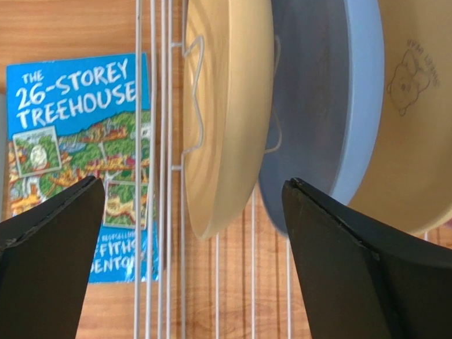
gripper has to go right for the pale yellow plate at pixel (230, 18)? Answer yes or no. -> Yes.
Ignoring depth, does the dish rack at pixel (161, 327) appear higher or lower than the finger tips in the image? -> Lower.
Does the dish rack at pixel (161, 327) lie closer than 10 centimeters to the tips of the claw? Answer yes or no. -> No.
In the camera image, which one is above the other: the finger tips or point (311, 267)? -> The finger tips.
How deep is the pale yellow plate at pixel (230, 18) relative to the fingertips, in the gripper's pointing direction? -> Roughly 5.9 centimeters.
